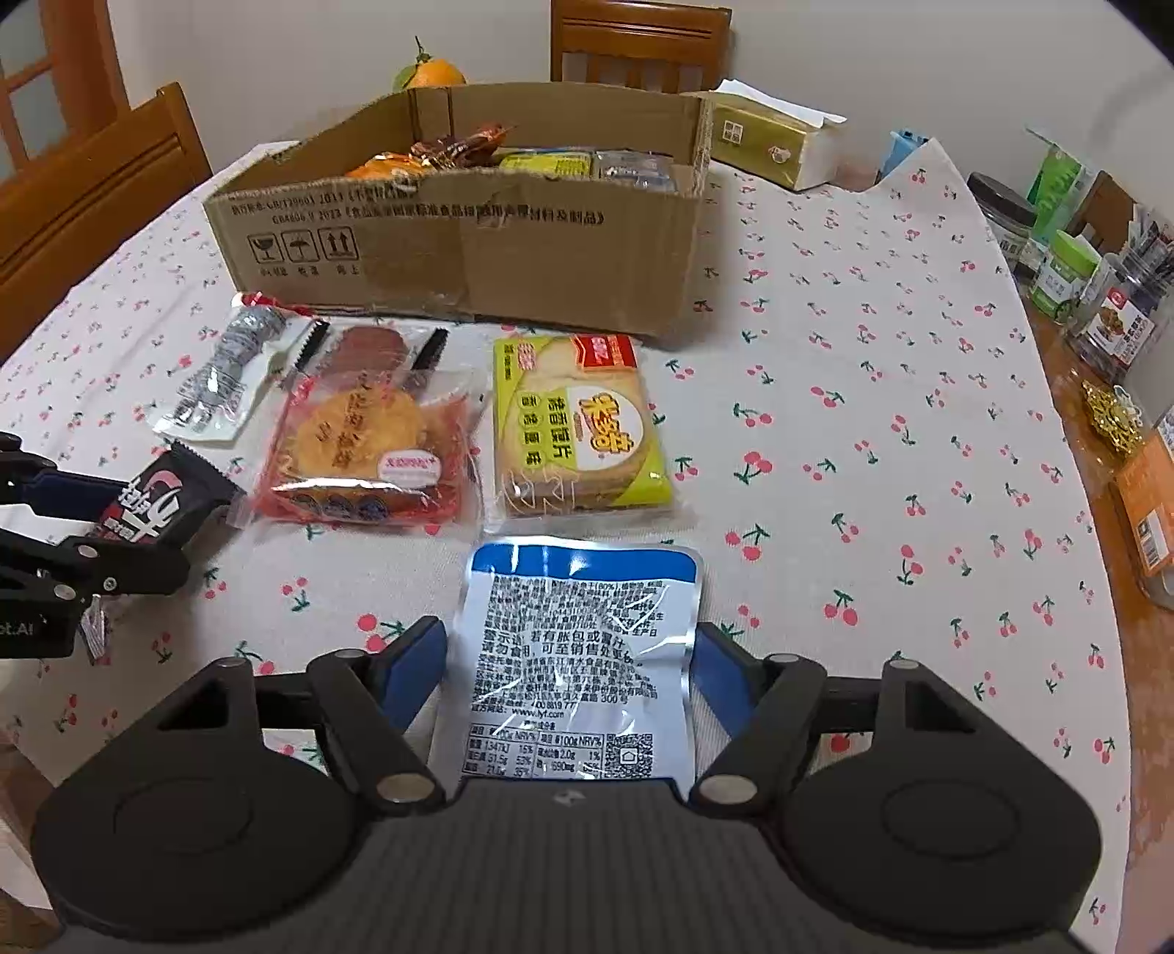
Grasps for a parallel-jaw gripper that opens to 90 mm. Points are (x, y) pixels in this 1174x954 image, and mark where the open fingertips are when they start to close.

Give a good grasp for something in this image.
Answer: [[467, 432], [672, 426]]

